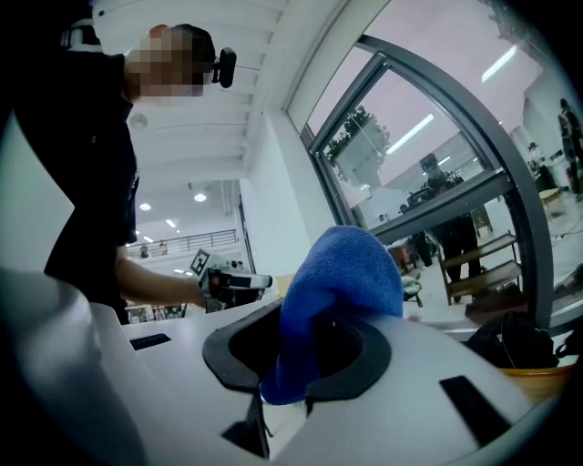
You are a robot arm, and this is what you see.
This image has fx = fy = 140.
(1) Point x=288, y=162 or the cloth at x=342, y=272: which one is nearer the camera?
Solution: The cloth at x=342, y=272.
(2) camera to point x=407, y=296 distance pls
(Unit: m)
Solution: 1.074 metres.
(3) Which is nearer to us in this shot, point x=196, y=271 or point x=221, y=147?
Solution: Point x=196, y=271.
